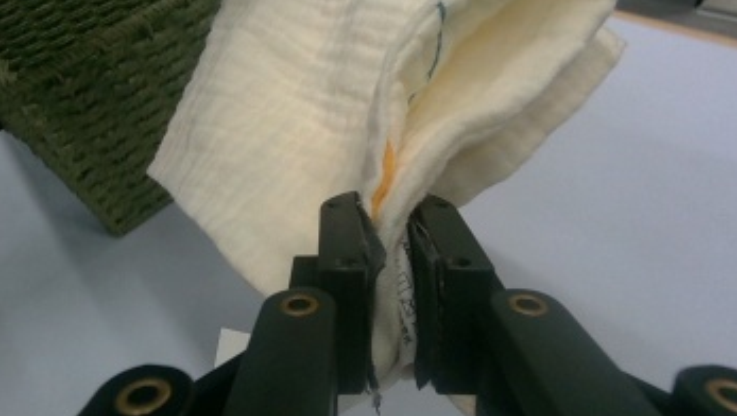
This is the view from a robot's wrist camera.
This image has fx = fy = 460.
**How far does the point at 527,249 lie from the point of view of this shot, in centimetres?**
Looks like 25.6 cm.

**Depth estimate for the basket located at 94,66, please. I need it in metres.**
Estimated at 0.234 m.

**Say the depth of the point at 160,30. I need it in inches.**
Around 9.8 in.

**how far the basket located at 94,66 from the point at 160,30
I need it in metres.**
Close to 0.040 m.

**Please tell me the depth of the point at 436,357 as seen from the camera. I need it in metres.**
Estimated at 0.078 m.

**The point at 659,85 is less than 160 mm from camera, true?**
Nope.

